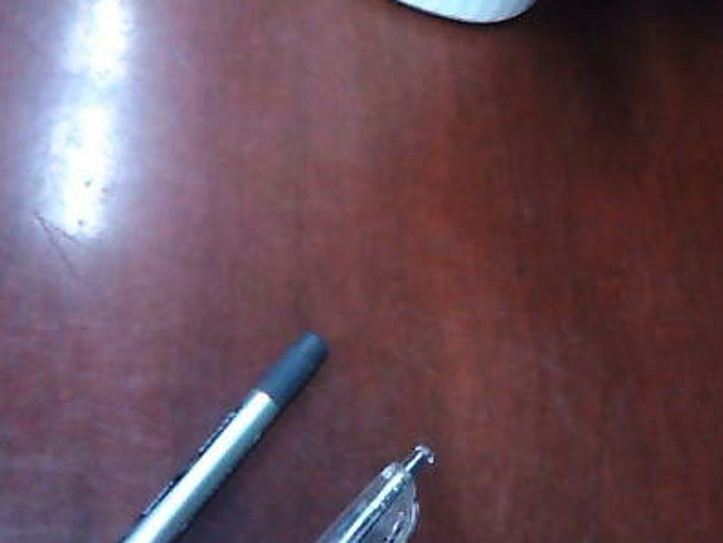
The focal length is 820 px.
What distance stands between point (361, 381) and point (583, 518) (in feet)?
0.22

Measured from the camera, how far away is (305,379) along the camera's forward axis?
0.721 ft

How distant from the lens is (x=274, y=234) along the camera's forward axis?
0.793 feet

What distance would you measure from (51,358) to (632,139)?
0.20 meters

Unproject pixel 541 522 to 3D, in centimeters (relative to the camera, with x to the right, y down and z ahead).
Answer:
(4.6, 6.4, 21.9)

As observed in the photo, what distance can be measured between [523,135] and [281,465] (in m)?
0.14

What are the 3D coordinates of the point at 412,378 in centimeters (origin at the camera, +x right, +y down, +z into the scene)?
(1.4, 2.9, 23.0)

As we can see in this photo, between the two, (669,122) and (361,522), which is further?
(669,122)

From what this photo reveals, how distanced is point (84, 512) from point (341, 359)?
0.252ft

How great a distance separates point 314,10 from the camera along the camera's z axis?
0.29 m

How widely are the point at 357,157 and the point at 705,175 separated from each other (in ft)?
0.39

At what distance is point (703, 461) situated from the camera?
238 mm

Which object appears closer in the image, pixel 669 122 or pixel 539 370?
pixel 539 370

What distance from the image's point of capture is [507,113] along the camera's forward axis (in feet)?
0.93

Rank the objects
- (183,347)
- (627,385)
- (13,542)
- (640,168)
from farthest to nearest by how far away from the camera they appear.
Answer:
(640,168) → (627,385) → (183,347) → (13,542)

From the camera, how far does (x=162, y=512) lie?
195 mm

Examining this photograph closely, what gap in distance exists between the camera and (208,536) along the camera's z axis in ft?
0.65

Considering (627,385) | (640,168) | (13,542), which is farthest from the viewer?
(640,168)

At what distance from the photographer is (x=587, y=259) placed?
0.26 meters

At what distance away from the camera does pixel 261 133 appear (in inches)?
10.15

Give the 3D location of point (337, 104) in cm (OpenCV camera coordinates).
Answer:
(-0.8, -5.5, 26.9)

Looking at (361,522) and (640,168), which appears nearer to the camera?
(361,522)

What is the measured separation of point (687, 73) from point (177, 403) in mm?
219
